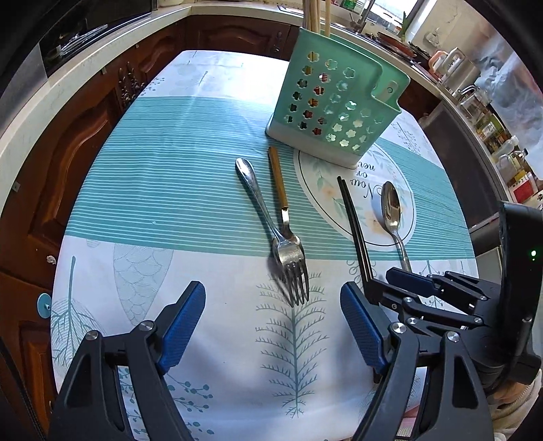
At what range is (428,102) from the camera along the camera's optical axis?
0.625 meters

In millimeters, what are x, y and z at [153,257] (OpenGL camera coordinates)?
(-98, -22, -154)

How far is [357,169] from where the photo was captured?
0.843 feet

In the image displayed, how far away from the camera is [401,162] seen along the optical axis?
0.303 m

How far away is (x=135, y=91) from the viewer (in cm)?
31.4

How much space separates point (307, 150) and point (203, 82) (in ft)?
0.699

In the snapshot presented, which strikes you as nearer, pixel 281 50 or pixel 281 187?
pixel 281 187

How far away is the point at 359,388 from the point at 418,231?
0.719 ft

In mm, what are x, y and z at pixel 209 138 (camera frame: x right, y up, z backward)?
(-69, 106, -218)

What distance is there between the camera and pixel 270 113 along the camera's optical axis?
0.261 metres

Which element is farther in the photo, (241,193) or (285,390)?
(241,193)

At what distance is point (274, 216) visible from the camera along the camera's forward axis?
0.645 ft

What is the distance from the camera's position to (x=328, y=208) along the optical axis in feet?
0.710

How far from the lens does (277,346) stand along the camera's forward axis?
0.495 feet

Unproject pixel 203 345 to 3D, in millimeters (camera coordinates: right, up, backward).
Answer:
(-52, -89, -138)

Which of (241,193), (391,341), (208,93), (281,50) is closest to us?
(391,341)

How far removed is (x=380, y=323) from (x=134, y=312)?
0.556ft

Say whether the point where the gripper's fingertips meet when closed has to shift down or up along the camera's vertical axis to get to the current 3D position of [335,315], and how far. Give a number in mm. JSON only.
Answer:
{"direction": "down", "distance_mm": 43}

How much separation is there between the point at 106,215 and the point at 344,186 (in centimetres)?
26.0

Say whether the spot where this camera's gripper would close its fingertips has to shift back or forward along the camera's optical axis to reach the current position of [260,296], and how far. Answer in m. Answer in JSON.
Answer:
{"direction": "forward", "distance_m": 0.034}

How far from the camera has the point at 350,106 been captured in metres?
0.172

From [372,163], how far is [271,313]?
251 millimetres

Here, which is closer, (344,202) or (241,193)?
(241,193)

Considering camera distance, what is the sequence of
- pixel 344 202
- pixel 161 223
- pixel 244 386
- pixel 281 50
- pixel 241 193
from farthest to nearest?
pixel 281 50, pixel 344 202, pixel 241 193, pixel 161 223, pixel 244 386

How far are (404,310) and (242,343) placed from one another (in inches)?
4.95

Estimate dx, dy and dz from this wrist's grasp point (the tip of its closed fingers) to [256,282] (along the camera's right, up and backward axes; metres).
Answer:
(-0.011, -0.008, -0.038)

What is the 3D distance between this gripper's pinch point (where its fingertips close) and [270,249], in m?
0.055
